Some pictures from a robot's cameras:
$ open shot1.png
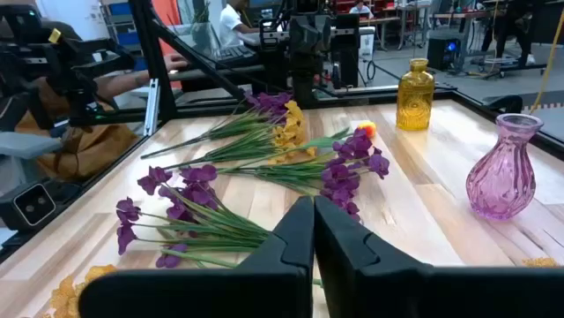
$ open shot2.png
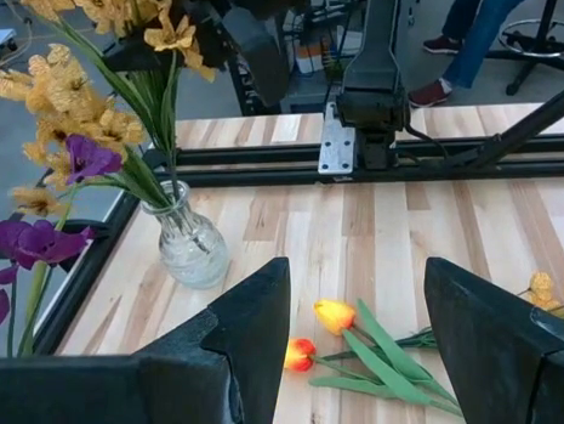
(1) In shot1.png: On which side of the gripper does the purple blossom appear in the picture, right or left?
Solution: Left
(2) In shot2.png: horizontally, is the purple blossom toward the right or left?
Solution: Left
